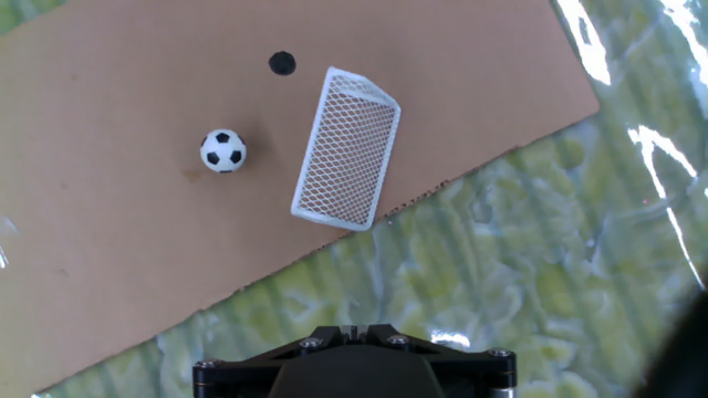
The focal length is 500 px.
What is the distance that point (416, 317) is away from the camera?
0.433 metres

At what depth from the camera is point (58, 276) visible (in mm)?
430

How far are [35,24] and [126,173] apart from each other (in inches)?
6.15

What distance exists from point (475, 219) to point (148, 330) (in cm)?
29.7

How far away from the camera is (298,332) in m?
0.432

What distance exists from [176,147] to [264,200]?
8.9 centimetres

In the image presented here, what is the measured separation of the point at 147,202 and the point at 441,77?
27.5 centimetres

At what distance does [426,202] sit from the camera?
0.436 m

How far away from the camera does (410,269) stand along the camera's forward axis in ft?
1.424

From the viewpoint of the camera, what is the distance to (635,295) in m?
0.431

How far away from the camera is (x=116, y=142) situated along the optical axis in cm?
43.2

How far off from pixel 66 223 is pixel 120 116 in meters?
0.103

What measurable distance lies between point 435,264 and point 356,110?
0.491 ft

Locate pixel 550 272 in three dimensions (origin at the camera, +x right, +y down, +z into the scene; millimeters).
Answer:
(166, 57, 433)

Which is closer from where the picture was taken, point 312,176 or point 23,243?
point 312,176

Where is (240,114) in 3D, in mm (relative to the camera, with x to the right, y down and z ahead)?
(-102, -80, 432)

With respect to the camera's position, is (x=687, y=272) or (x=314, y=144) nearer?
(x=314, y=144)

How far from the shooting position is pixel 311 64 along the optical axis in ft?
1.422

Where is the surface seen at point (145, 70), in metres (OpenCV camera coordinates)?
(-0.185, -0.118, 0.435)

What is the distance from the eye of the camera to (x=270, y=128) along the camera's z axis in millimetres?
432
